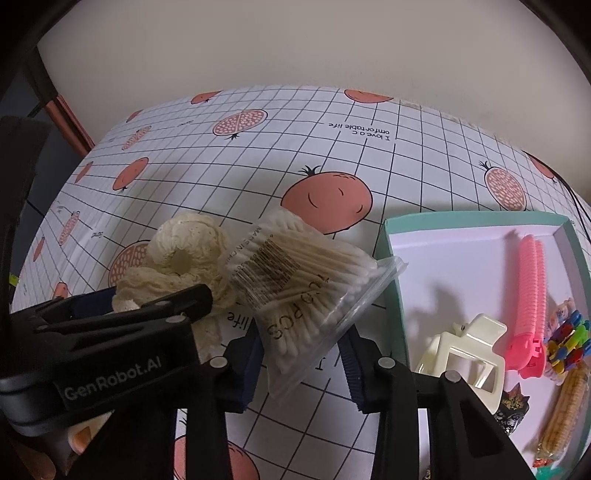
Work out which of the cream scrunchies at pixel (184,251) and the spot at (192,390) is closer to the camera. Looks like the spot at (192,390).
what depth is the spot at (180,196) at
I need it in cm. Approximately 19.7 centimeters.
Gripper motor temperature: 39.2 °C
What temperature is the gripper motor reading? 39.2 °C
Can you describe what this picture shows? A black robotic gripper is over a white grid cloth printed with red fruit, with a clear bag of cotton swabs, a cream fabric bundle and a teal-rimmed box of small items in view.
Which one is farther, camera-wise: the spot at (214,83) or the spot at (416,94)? Probably the spot at (214,83).
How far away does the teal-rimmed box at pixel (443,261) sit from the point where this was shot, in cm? 13.2 centimeters.
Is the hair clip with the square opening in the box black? No, that clip is cream-coloured.
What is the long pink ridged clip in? The teal-rimmed box
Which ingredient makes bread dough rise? Yeast
